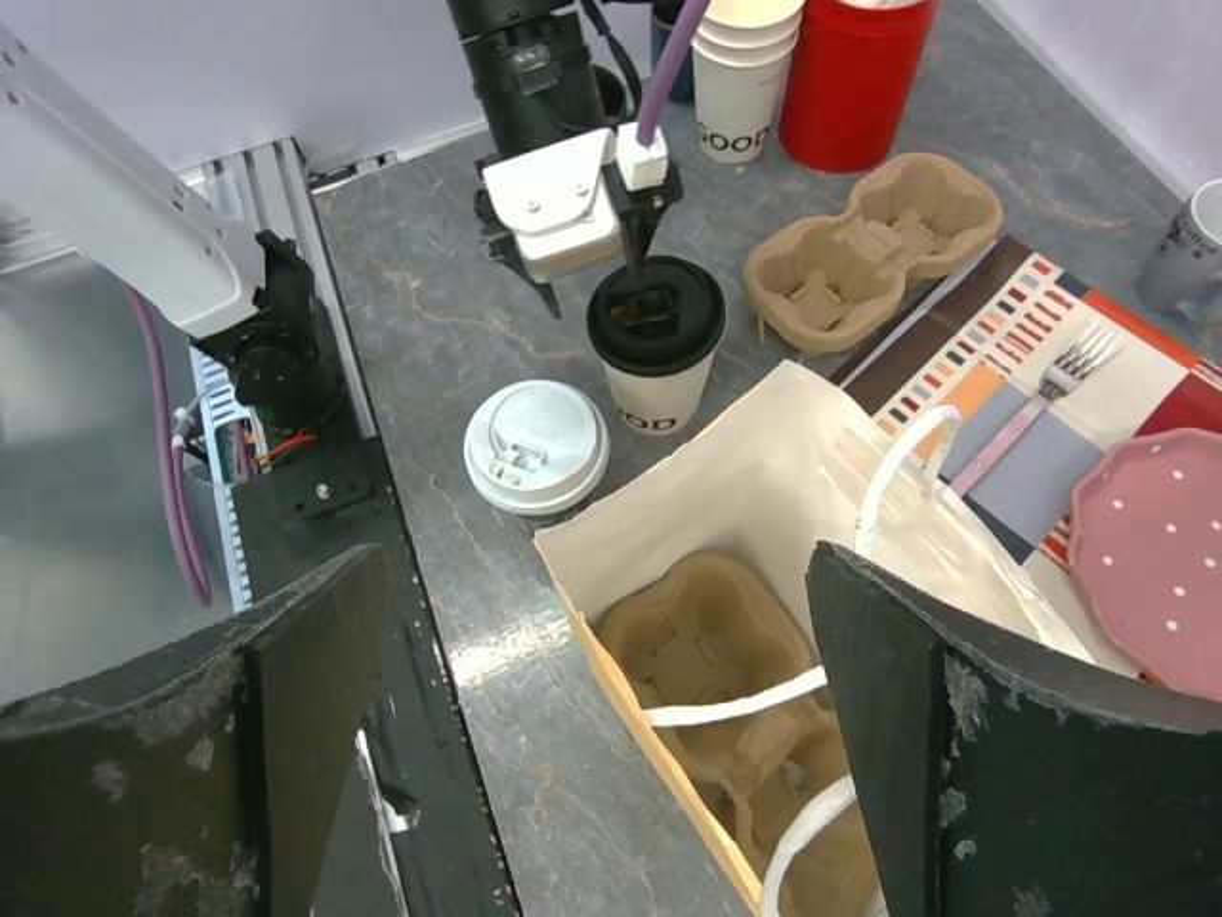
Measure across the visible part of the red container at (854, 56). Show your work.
Actual span ≈ 9.9 cm
Opposite edges: (793, 65), (908, 92)
Span in pixels = √((908 − 793)² + (92 − 65)²) = 118 px
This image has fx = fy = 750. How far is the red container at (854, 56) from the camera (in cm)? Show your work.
Depth = focal length × actual span ÷ span in pixels = 750 × 9.9 ÷ 118 = 62.9 cm
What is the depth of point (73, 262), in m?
0.680
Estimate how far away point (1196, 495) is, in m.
0.510
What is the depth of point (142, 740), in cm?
7.1
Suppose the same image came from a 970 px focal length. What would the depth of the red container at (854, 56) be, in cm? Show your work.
Depth = focal length × actual span ÷ span in pixels = 970 × 9.9 ÷ 118 = 81.4 cm
